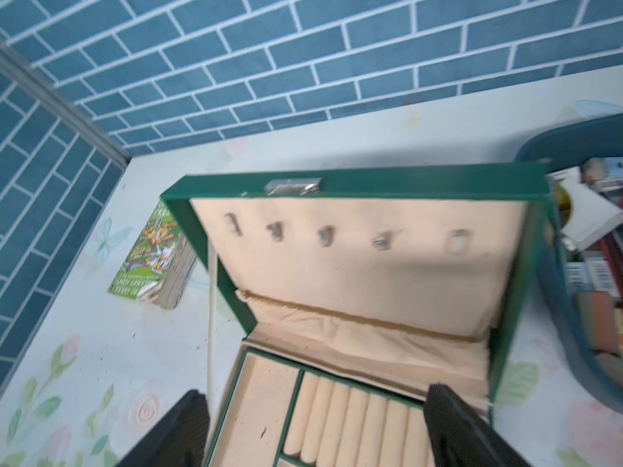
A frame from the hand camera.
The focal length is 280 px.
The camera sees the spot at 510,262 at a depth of 6.4 inches.
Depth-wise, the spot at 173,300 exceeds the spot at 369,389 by 7.5 inches.
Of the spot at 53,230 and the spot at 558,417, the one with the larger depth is the spot at 53,230.
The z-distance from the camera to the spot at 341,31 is 16.5 inches.
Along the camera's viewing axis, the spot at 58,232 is 23.9 inches out.
